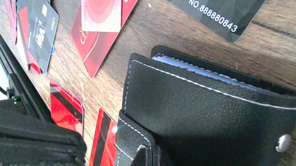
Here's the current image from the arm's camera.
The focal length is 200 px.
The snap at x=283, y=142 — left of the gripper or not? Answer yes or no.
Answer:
no
